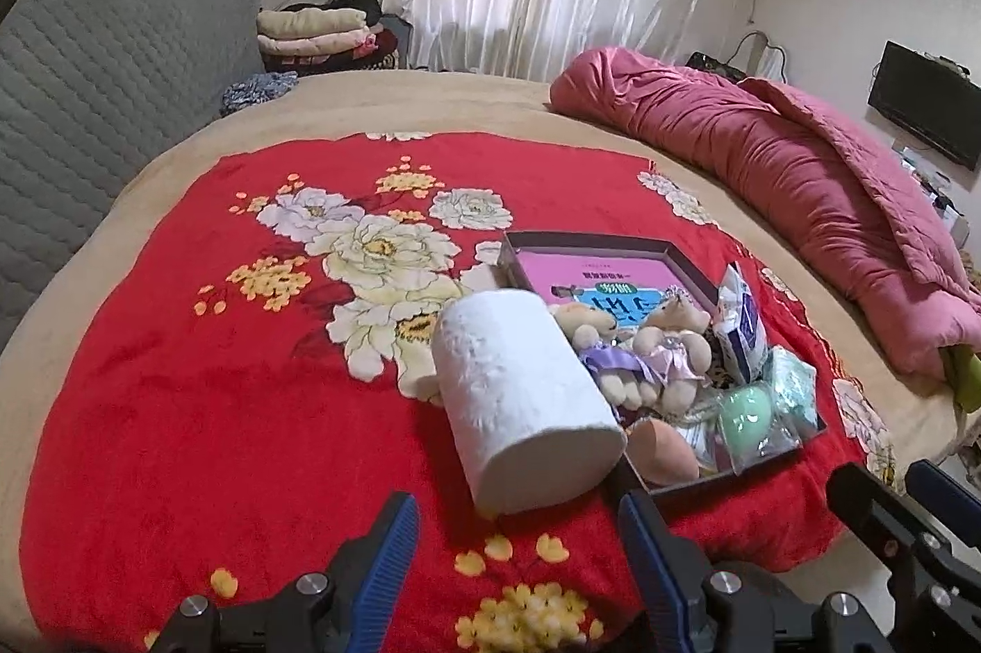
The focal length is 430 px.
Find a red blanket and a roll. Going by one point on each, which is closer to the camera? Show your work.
Red blanket: at (239, 412), depth ≈ 25.8 cm
Roll: at (536, 431), depth ≈ 20.6 cm
Depths: 20.6 < 25.8
Closer: roll
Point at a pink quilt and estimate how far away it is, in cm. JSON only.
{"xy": [829, 187], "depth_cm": 59.8}
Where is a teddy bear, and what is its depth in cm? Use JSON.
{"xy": [671, 343], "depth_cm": 30.8}
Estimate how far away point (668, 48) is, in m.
2.363
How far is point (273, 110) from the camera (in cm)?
82.6
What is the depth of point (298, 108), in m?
0.838
